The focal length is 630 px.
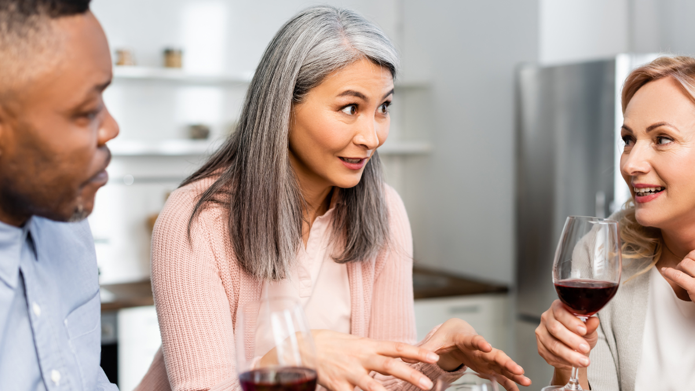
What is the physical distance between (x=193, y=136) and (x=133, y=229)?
60 cm

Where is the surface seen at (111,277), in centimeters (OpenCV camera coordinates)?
(-126, 44, 339)

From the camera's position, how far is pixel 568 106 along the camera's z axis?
2.72m

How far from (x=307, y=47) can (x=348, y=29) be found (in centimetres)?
10

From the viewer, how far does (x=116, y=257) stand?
3.41 meters

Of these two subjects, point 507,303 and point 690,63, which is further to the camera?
point 507,303

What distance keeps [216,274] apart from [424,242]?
278 cm

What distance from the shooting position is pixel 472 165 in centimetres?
342

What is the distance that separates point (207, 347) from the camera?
1.13 meters

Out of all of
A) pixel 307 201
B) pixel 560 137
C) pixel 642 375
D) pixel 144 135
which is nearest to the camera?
pixel 642 375

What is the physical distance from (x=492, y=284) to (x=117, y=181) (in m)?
2.04

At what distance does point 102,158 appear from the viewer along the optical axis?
0.78 meters

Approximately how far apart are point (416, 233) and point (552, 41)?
148 centimetres

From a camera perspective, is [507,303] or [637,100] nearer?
[637,100]

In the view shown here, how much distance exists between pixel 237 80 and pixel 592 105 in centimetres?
183

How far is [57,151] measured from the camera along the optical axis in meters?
0.72

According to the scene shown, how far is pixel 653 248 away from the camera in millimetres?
1344

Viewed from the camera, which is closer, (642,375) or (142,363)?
(642,375)

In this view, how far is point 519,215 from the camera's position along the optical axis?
2.95 metres

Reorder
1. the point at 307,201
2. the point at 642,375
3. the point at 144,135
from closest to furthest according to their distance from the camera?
the point at 642,375
the point at 307,201
the point at 144,135

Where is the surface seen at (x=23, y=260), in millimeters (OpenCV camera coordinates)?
(-436, 88, 851)

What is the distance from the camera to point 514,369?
0.97 meters

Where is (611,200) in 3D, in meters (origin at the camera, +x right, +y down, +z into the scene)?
(1.07, 0.02, 2.57)
